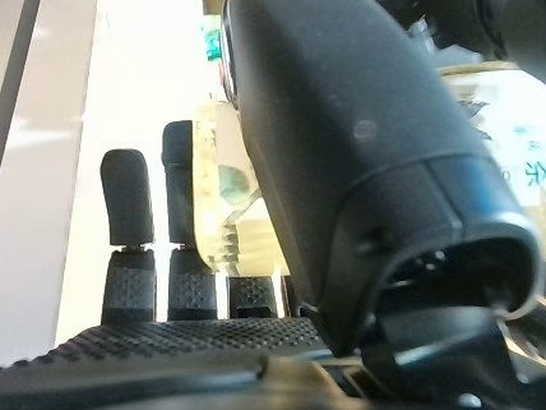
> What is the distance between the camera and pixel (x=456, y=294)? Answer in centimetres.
5.5
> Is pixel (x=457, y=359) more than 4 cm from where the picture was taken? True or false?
true
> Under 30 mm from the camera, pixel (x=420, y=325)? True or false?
false
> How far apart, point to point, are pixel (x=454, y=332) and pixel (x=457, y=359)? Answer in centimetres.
0.3
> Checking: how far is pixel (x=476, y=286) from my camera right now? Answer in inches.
2.2
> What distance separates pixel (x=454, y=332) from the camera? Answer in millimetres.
54
